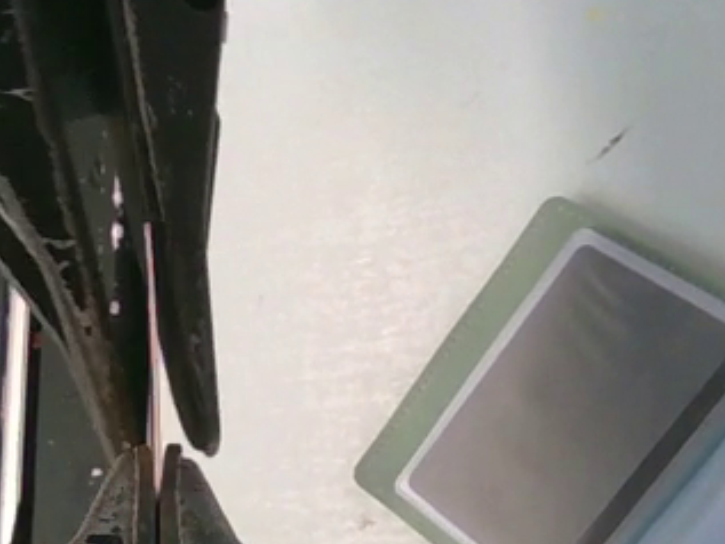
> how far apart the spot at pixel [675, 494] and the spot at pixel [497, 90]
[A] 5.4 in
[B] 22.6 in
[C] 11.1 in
[A] 5.4 in
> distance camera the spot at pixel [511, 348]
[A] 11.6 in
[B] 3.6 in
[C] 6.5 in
[A] 11.6 in
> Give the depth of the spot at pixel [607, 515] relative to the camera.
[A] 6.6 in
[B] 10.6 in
[B] 10.6 in
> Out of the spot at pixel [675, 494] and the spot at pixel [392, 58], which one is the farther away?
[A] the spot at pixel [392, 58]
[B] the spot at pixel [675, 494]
[A] the spot at pixel [392, 58]
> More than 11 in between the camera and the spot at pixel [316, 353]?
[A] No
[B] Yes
[B] Yes
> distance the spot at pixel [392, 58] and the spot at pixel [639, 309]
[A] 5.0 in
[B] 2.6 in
[A] 5.0 in
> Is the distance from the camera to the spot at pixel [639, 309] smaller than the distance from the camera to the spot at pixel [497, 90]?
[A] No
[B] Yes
[B] Yes
